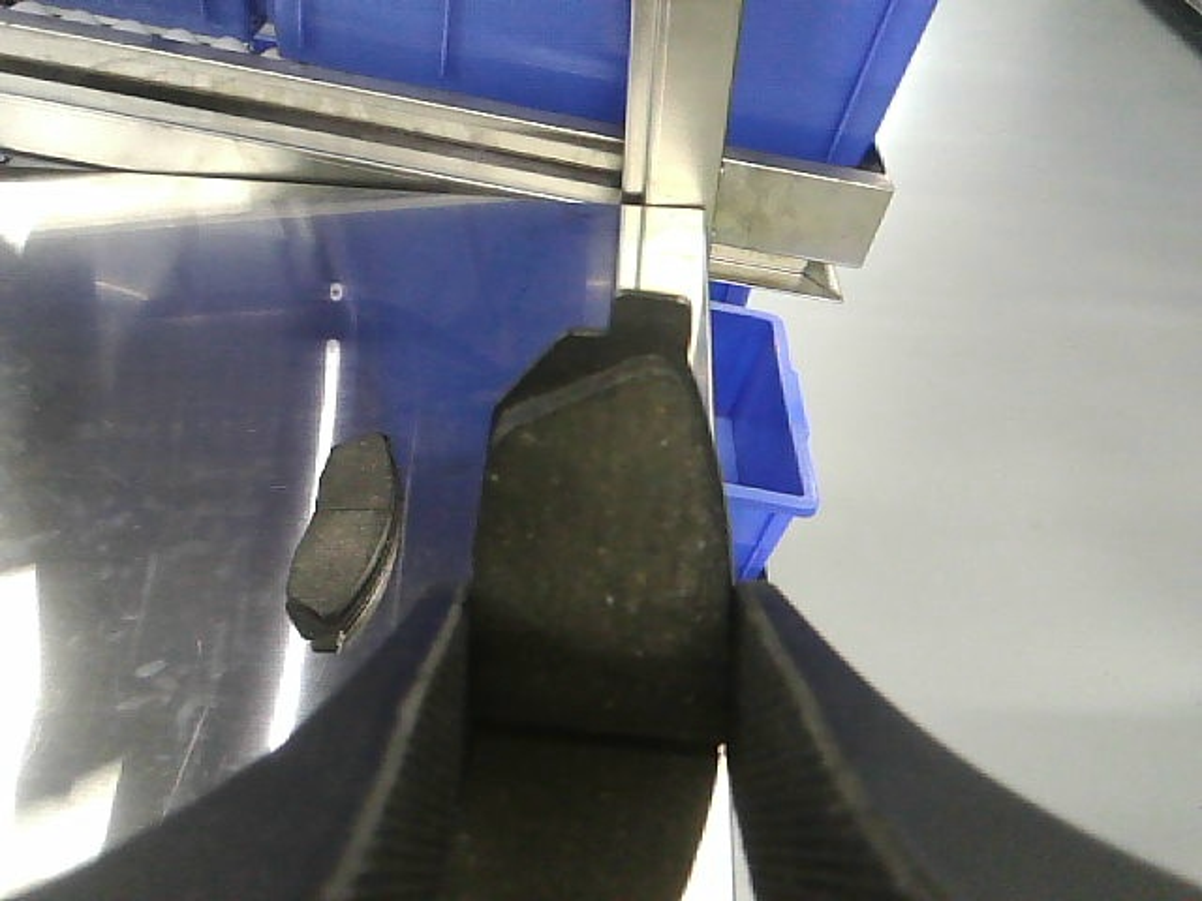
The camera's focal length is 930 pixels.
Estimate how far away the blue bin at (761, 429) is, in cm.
123.5
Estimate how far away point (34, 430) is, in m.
0.434
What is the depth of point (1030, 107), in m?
2.809
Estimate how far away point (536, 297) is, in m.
0.538
